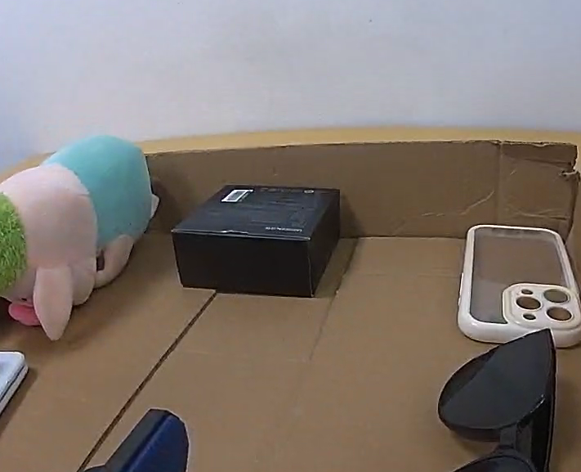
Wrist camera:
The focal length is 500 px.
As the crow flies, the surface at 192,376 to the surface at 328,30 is 28 in.
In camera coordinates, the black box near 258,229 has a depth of 13 in.
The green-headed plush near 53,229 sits 12 in from the camera.
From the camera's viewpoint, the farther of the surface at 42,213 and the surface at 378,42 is the surface at 378,42.
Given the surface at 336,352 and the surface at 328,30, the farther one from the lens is the surface at 328,30.
